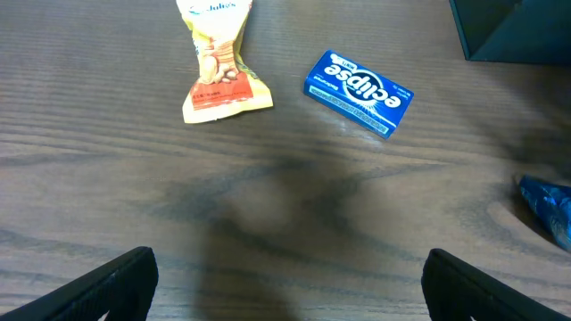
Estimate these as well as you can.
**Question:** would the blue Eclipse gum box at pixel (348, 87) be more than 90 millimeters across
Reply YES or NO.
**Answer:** NO

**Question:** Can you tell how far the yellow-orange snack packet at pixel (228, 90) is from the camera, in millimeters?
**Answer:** 210 millimeters.

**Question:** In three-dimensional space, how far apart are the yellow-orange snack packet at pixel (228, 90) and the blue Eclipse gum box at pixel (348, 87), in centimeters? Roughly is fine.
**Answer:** The distance is about 9 centimeters.

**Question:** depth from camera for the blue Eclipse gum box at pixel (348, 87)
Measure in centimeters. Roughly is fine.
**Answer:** The camera is 22 centimeters from the blue Eclipse gum box at pixel (348, 87).

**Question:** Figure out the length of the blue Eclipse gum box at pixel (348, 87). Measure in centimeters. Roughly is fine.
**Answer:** About 7 centimeters.

